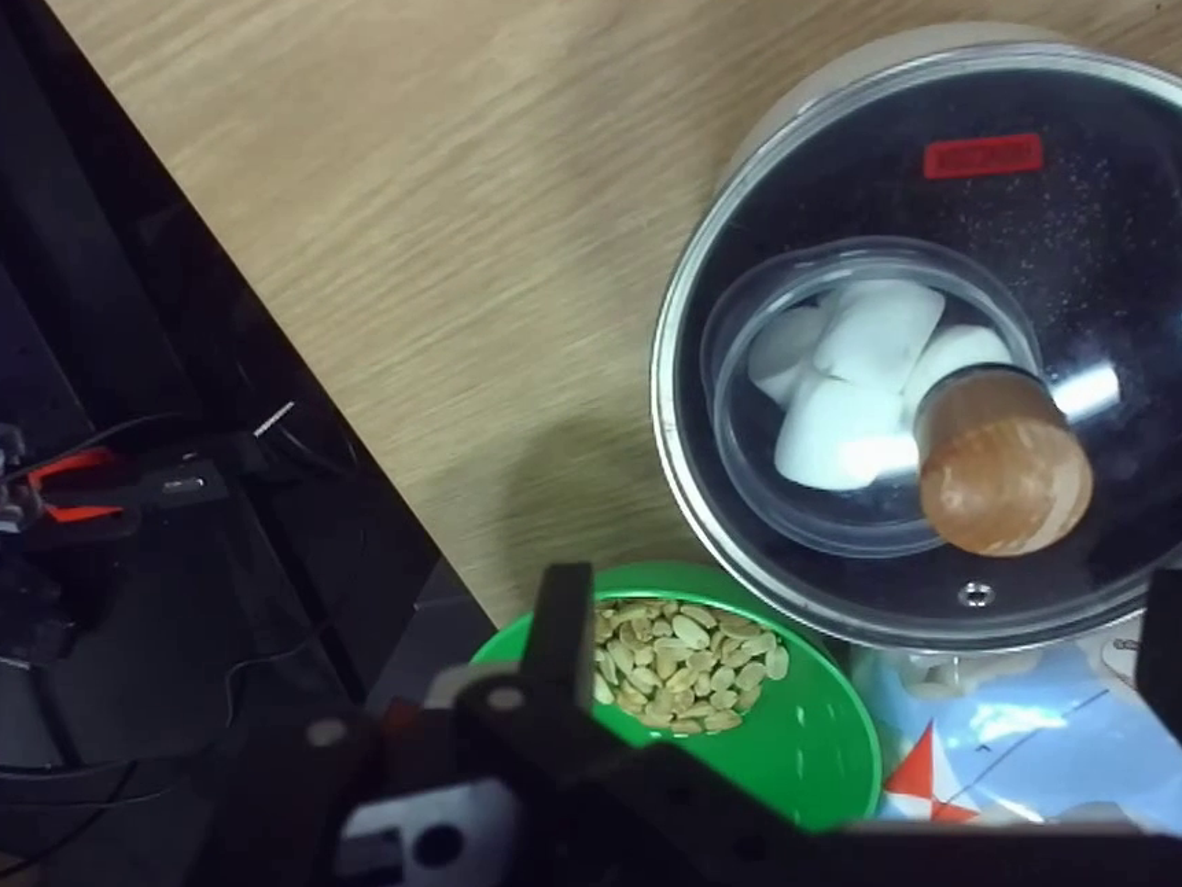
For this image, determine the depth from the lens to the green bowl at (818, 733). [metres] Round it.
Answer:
0.37 metres
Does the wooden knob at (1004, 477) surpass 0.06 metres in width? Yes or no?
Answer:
No
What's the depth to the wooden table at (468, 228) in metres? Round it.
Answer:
0.34 metres
